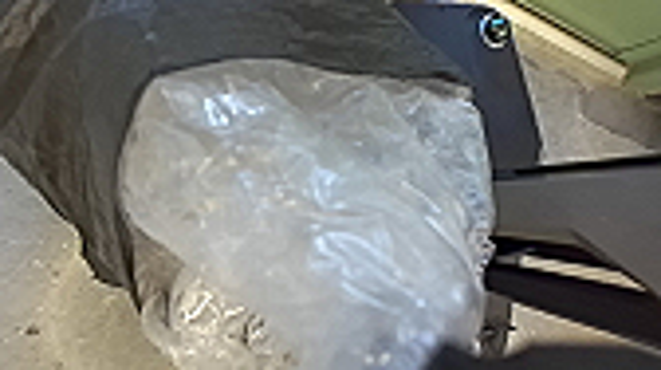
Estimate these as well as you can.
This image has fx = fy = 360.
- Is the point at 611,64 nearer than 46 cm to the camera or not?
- No
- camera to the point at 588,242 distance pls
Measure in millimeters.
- The point at 588,242 sits about 151 mm away.
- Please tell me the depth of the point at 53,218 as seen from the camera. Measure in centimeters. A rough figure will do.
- About 56 cm from the camera.
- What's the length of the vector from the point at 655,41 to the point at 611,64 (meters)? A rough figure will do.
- 0.12 m or so.
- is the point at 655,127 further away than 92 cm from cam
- Yes
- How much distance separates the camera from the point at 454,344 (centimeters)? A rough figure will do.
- 11 cm.
